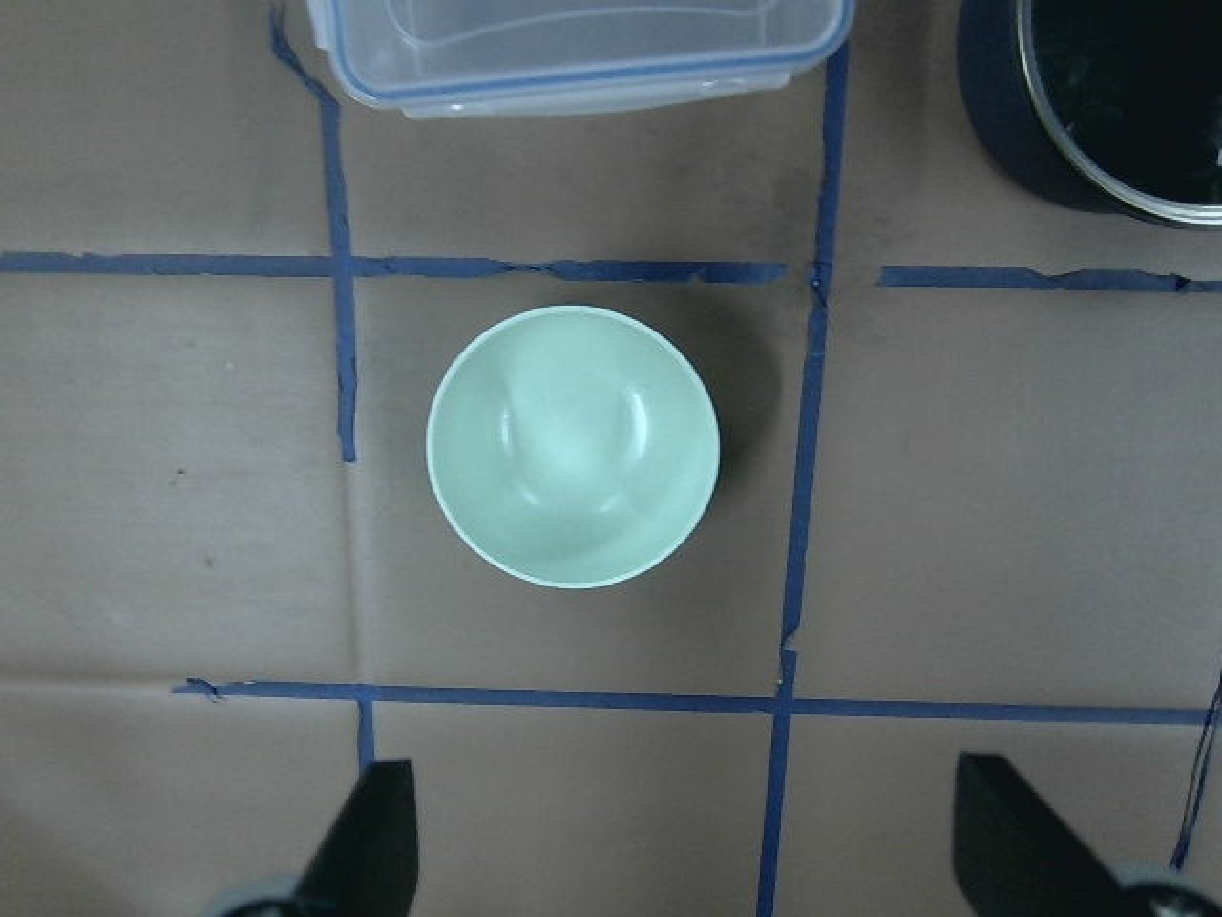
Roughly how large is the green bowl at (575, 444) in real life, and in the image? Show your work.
Physical size ≈ 13.4 cm
Edges: (470, 344), (675, 550)
Size in pixels = √((675 - 470)² + (550 - 344)²) = 291 px
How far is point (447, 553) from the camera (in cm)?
48.1
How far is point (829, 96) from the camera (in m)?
0.411
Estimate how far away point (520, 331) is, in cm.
41.1
